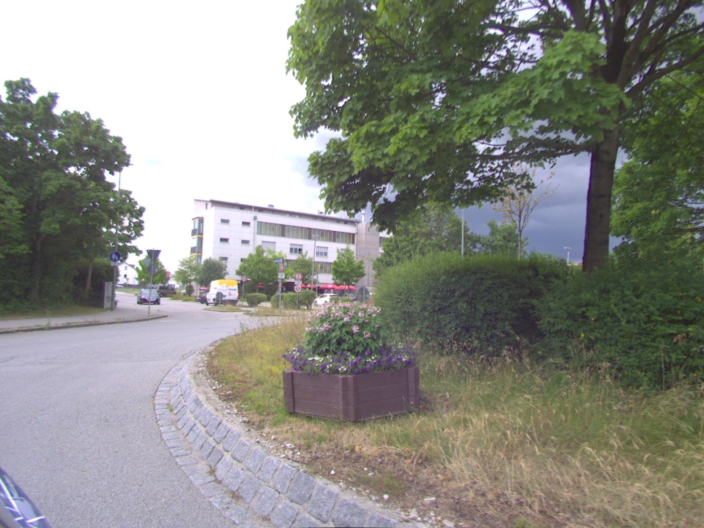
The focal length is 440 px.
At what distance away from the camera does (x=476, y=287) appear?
20.6ft

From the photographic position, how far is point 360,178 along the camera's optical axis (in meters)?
5.89

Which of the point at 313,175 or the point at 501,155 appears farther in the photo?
the point at 501,155

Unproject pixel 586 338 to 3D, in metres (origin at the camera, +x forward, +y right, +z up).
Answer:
(5.11, 2.71, -0.84)

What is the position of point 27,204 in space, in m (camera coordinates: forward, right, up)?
(18.72, -13.97, 2.47)

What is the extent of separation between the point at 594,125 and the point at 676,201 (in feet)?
37.7

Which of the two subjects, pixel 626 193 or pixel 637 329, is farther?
pixel 626 193

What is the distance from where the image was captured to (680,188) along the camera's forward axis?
13.9m

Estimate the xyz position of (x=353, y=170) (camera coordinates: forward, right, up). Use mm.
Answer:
(5136, 16, 1071)

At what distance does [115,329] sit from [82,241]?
6.75 metres

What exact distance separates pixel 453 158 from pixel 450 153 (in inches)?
2.2

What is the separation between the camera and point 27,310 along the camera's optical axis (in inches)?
741

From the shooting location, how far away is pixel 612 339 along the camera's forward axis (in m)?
4.84

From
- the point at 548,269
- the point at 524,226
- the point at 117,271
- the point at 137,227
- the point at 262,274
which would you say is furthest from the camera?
the point at 262,274

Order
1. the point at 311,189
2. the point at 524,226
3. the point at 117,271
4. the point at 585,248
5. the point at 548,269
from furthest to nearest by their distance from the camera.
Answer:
the point at 117,271, the point at 524,226, the point at 548,269, the point at 585,248, the point at 311,189

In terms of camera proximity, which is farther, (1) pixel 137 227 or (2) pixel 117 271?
(2) pixel 117 271

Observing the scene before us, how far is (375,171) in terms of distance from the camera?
5559 millimetres

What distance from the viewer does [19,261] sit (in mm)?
18259

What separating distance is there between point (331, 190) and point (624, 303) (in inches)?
147

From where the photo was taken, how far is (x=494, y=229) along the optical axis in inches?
1322

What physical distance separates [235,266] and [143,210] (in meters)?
41.1

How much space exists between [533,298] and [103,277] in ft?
94.3

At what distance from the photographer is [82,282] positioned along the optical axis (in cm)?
2779
